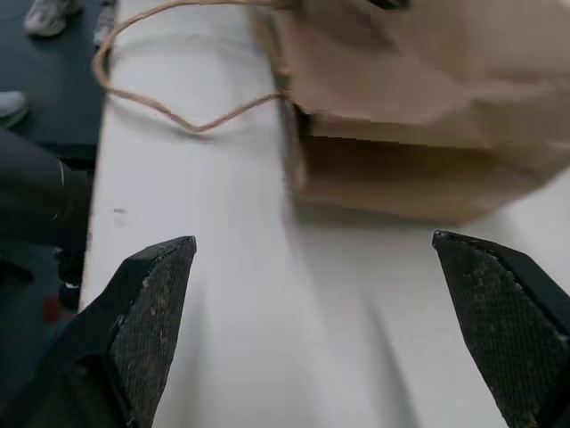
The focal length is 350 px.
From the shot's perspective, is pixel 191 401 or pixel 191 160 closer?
pixel 191 401

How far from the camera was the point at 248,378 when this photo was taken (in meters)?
0.130

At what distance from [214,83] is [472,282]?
179 millimetres

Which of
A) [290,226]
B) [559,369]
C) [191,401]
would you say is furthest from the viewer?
[290,226]

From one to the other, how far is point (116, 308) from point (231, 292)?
0.085 meters

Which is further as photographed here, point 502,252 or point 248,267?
point 248,267

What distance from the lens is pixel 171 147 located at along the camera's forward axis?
0.179 m

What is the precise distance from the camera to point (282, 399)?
5.09 inches

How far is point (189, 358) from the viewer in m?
0.129

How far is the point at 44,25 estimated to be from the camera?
111.0 cm

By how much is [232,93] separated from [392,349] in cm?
16.2

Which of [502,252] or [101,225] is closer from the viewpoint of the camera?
[502,252]

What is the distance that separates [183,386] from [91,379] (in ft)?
0.254

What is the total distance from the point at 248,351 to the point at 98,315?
8.4 centimetres

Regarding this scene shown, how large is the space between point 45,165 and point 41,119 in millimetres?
789

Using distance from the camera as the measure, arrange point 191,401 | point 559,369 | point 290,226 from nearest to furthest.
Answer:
point 559,369, point 191,401, point 290,226

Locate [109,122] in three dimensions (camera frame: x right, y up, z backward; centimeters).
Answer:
(-8.7, 4.5, -17.9)

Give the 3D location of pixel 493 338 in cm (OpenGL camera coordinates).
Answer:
(4.7, -2.8, -7.6)

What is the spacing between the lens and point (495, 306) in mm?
75

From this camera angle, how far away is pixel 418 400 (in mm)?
137

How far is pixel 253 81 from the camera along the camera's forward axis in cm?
21.8

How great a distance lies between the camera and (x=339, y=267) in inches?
6.38

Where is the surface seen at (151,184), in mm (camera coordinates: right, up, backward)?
(-61, 13, -166)
